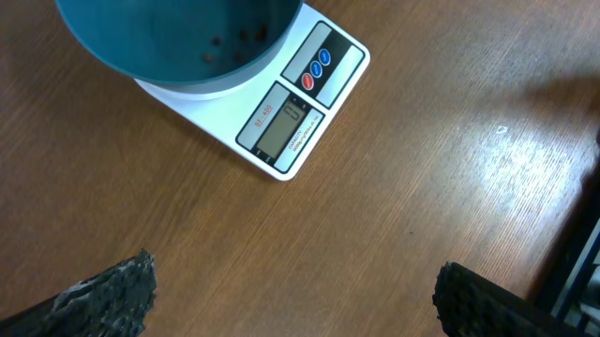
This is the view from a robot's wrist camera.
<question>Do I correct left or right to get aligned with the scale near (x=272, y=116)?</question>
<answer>Left.</answer>
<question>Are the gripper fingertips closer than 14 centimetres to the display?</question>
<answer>No.</answer>
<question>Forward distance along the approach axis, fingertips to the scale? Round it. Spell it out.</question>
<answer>Twenty centimetres.</answer>
